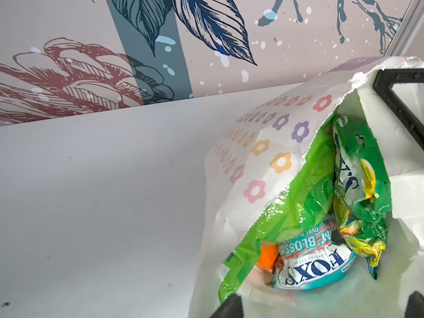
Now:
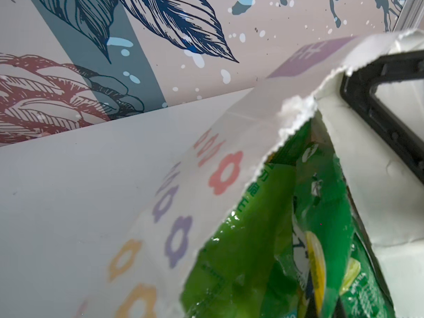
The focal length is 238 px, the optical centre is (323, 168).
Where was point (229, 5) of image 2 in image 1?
[256, 18]
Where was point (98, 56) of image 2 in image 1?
[146, 50]
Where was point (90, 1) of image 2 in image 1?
[150, 6]
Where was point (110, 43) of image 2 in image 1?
[158, 40]
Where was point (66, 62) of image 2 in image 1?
[120, 53]
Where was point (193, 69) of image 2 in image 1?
[219, 67]
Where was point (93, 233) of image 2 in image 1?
[137, 195]
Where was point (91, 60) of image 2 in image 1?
[139, 52]
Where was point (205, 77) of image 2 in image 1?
[228, 75]
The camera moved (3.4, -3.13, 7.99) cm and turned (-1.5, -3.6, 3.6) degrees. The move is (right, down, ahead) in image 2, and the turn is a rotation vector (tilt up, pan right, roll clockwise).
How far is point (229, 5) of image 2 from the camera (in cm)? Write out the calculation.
Same point in image 1: (256, 18)
Lens distortion: small, but non-square pixels can throw off triangulation
Estimated depth ≈ 38.6 cm
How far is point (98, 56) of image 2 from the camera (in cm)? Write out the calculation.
Same point in image 1: (146, 50)
Lens distortion: small, but non-square pixels can throw off triangulation
Estimated depth ≈ 33.8 cm
